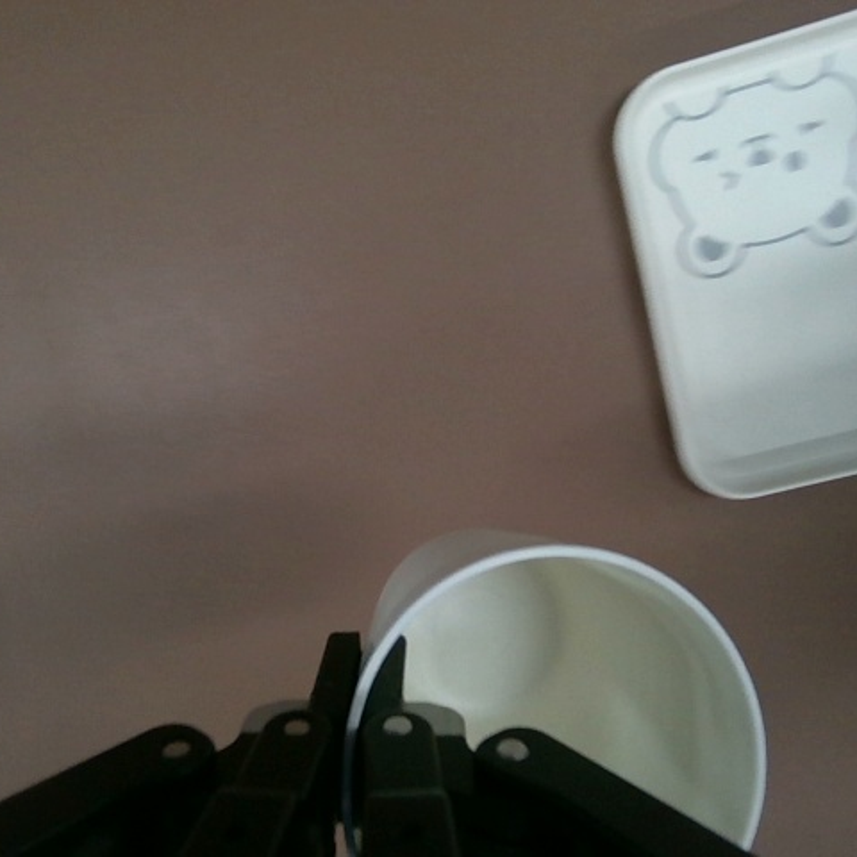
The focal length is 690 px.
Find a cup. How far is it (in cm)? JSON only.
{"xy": [566, 641], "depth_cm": 20.0}
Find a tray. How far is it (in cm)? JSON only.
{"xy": [797, 165], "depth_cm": 33.9}
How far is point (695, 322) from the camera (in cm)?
35.7
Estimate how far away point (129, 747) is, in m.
0.11
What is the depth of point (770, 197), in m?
0.34
